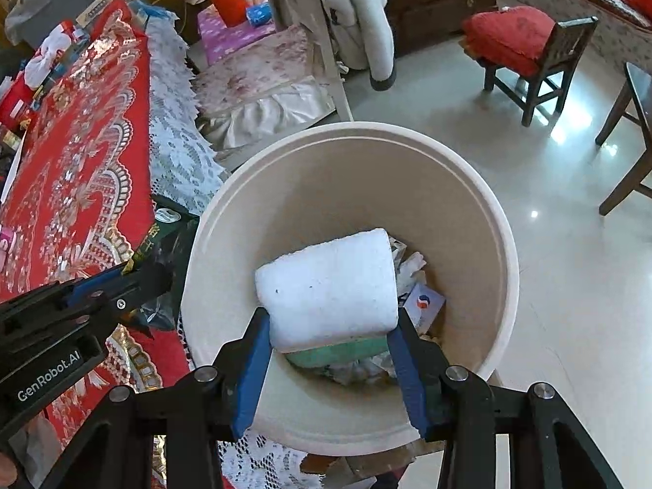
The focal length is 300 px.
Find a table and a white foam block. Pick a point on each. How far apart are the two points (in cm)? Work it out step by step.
Table: at (96, 153), depth ≈ 31.8 cm
White foam block: at (329, 284), depth ≈ 11.2 cm
Gap in the image plane ≈ 34.9 cm
Depth gap = 31.8 − 11.2 = 20.6 cm
Distance = √(gap in the image plane² + depth gap²) = √(34.9² + 20.6²) = 40.5 cm
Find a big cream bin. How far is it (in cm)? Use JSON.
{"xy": [485, 205], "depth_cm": 20.1}
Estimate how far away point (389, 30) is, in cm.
54.1
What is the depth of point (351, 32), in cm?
52.0
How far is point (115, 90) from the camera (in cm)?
39.8
